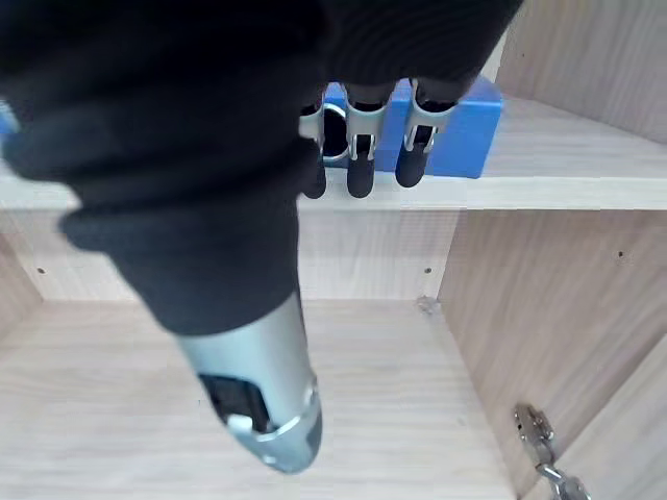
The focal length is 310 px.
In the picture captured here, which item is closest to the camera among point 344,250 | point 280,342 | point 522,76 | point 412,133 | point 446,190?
point 280,342

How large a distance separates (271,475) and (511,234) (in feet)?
1.33

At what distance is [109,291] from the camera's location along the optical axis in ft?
2.03

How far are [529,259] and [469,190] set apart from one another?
8.29 inches

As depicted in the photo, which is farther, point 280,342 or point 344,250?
point 344,250

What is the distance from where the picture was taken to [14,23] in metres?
0.04

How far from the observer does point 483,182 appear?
179mm

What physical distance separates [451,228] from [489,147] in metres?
0.36

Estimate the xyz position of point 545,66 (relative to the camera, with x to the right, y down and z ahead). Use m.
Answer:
(0.243, -0.214, 0.341)

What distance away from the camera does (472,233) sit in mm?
449

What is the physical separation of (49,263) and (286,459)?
0.70m

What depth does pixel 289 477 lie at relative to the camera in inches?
15.09

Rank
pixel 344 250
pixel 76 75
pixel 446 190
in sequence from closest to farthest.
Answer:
pixel 76 75 → pixel 446 190 → pixel 344 250

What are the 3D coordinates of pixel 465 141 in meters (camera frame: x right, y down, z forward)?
(0.074, -0.063, 0.163)

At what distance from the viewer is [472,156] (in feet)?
0.56

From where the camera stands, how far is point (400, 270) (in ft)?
1.82

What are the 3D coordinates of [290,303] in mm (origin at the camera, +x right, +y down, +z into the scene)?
(-7, 9, 66)

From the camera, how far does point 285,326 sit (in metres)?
0.07

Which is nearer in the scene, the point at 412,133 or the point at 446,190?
the point at 412,133

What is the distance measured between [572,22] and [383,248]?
0.34m

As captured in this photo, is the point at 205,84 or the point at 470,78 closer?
the point at 205,84

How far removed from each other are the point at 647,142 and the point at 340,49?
0.30m

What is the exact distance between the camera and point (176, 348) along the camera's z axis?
54.1cm
